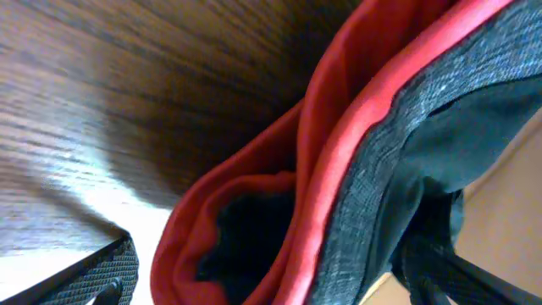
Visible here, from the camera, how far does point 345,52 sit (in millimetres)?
69

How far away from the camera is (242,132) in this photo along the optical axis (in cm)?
9.7

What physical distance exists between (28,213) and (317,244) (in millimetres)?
73

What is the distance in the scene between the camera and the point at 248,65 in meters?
0.082

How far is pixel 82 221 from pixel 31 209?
1.3cm

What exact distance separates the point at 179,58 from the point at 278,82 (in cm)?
3.5

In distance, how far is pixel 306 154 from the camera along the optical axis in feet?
0.219

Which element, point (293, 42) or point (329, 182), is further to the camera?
point (293, 42)

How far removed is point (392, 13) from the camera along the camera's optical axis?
0.069 meters

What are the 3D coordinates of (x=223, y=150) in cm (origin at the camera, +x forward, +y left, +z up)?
(9.7, 1.7, 0.1)

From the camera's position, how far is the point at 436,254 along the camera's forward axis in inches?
3.04

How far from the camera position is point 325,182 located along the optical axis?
2.38 inches

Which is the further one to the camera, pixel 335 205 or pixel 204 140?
pixel 204 140

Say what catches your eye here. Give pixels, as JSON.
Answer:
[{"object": "grey waistband", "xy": [372, 169]}]

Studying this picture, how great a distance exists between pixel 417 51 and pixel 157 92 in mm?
62

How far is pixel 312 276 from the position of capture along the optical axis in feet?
0.203

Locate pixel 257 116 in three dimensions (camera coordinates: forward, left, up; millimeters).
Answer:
(96, 5, 13)
